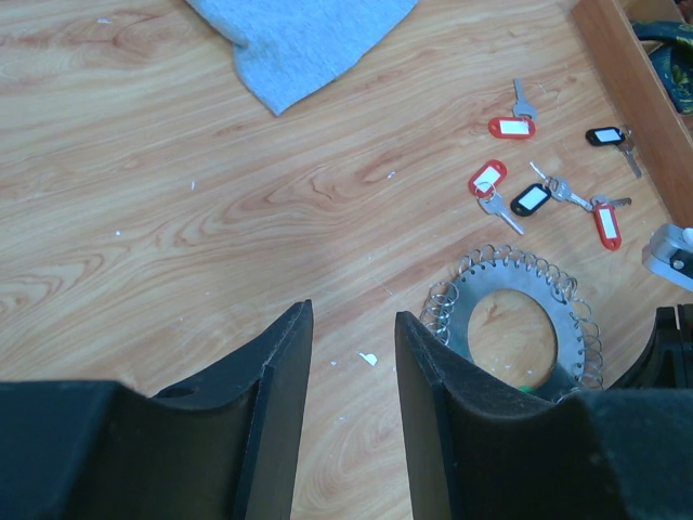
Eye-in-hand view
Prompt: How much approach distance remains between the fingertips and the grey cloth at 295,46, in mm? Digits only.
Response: 289

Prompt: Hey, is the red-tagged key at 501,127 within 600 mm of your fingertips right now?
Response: Yes

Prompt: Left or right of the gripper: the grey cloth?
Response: left

